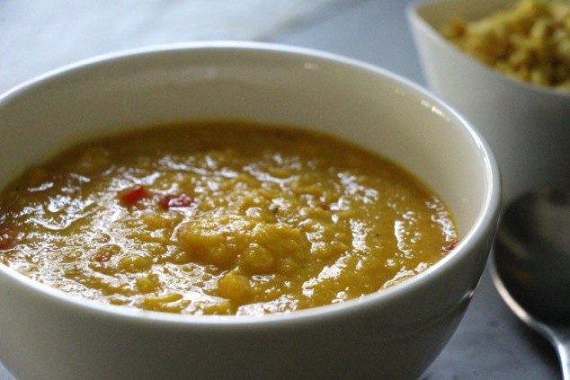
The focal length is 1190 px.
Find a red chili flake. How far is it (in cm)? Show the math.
Pixel: (176, 201)
Edges: (158, 202), (195, 200)
Size in pixels = √((195 − 158)² + (202 − 200)²) = 37 px
Real size ≈ 1.1 cm
Depth = focal length × real size / size in pixels = 1190 × 1.1 / 37 = 35.4 cm
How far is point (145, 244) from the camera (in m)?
0.315
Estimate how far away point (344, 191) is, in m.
0.349
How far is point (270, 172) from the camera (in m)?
0.357
